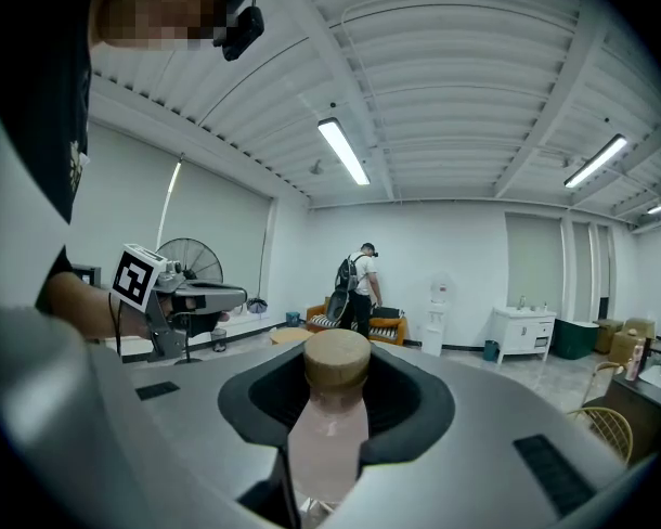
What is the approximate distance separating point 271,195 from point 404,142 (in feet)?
8.052

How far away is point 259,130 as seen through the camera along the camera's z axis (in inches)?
65.09

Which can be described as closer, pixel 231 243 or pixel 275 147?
pixel 275 147

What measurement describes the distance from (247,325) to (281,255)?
1.446m

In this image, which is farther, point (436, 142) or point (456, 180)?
point (456, 180)

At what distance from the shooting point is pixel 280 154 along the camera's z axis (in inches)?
85.52

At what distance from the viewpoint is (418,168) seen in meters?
2.098

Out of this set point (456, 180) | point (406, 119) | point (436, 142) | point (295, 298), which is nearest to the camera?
point (406, 119)

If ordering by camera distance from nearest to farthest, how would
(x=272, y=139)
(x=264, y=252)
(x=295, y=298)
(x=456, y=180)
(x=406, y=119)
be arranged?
1. (x=406, y=119)
2. (x=272, y=139)
3. (x=456, y=180)
4. (x=264, y=252)
5. (x=295, y=298)

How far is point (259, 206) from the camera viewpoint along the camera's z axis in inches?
115.23

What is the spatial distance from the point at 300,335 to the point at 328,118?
2275mm

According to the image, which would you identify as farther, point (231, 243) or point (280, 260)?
point (280, 260)

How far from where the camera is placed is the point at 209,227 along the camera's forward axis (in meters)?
2.175

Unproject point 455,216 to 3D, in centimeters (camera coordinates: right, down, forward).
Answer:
(224.6, -86.3, 244.9)

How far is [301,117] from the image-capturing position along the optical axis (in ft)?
4.791

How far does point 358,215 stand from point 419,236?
133.2cm

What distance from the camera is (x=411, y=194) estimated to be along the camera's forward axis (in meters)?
2.698

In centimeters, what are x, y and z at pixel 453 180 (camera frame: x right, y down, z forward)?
(204.5, -140.2, 216.0)

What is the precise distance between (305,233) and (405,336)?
3045mm

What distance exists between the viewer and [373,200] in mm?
3056

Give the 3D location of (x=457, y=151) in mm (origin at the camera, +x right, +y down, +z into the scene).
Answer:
(1628, -1459, 1519)

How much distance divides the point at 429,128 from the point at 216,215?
122.50 inches

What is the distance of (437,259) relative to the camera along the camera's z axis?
2.575 meters
